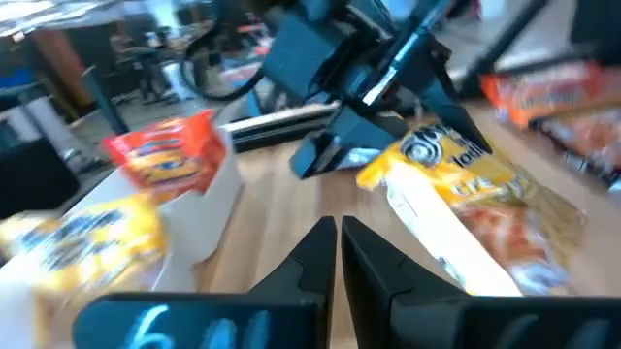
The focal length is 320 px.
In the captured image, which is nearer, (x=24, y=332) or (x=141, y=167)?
(x=24, y=332)

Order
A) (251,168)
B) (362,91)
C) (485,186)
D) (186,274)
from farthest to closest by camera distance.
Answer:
(251,168)
(186,274)
(362,91)
(485,186)

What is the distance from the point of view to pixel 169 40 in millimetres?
4958

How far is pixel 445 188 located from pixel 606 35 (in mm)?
513

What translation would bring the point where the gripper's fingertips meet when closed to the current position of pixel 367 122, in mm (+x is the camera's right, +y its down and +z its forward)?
(25, -55, 95)

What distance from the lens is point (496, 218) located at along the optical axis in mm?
172

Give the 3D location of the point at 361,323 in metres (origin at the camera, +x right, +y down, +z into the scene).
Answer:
(0.012, 0.037, 0.080)

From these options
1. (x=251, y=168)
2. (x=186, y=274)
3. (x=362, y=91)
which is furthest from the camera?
(x=251, y=168)

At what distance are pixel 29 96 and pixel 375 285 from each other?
4698 millimetres

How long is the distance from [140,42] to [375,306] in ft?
19.123

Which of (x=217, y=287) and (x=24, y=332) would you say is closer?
(x=24, y=332)

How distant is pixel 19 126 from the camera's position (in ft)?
10.491

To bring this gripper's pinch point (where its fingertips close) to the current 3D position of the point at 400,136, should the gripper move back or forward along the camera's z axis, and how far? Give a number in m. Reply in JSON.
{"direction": "forward", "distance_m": 0.099}

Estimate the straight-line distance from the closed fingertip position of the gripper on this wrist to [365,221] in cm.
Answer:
21.4

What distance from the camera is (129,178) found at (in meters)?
0.403

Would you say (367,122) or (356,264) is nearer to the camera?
(356,264)

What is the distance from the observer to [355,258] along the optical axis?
3.26 inches

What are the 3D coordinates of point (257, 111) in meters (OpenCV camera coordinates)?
(-0.280, -0.337, 1.603)

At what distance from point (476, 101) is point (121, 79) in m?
5.683

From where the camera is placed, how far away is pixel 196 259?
31.1 centimetres

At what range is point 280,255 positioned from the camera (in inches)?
12.05

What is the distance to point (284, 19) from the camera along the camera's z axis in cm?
15.9

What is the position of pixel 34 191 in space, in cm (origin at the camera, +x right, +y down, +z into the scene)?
(-236.2, 12.2, 264.2)

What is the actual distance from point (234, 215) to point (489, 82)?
0.401 m

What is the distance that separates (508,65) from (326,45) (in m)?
0.521

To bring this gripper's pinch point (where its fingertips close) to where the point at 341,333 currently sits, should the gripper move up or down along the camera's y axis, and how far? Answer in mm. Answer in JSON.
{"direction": "down", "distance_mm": 91}

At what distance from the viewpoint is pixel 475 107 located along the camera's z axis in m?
0.480
